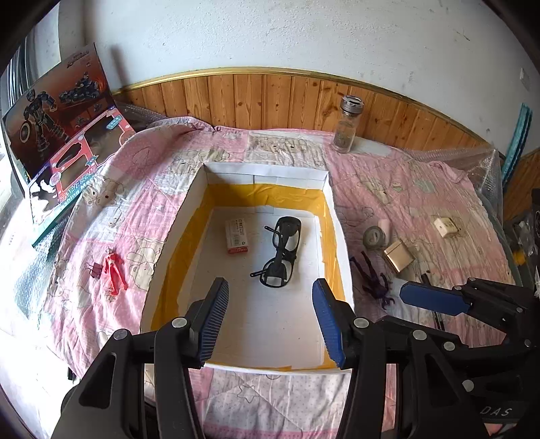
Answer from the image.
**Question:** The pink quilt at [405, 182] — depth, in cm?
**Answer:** 54.1

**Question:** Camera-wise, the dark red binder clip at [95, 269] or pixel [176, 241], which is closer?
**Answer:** pixel [176, 241]

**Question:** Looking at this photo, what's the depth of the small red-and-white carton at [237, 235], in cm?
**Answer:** 38.2

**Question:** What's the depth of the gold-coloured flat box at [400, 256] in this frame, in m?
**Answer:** 0.328

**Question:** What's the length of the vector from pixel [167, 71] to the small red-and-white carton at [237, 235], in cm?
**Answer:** 64.2

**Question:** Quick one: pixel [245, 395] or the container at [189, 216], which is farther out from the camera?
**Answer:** container at [189, 216]

